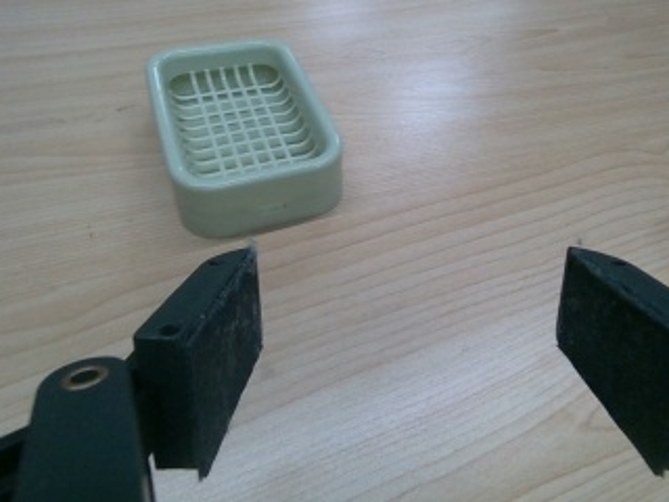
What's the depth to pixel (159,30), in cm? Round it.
The distance from the camera to pixel (159,30) is 34 cm.
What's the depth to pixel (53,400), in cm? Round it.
The distance from the camera to pixel (53,400) is 6 cm.
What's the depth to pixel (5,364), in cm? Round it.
The distance from the camera to pixel (5,364) is 19 cm.
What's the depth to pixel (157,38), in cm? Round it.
The distance from the camera to pixel (157,38) is 33 cm.
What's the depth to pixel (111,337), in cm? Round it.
The distance from the camera to pixel (111,337) is 20 cm.
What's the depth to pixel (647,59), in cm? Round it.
The distance from the camera to pixel (647,59) is 37 cm.
